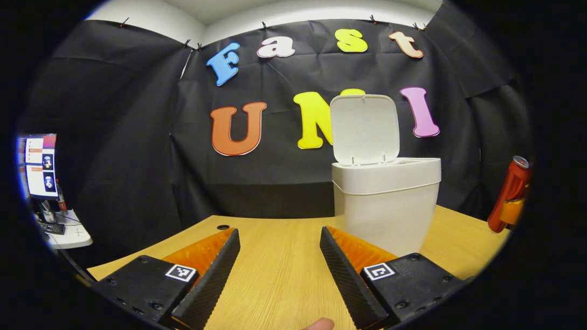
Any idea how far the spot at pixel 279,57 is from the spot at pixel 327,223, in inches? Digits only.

36.4

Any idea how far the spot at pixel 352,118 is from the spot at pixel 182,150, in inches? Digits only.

30.8

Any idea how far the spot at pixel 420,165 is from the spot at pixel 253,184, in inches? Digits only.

25.7

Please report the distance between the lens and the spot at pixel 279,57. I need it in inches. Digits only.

29.4

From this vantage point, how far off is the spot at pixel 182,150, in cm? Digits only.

73.6

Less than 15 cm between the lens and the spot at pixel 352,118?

No.

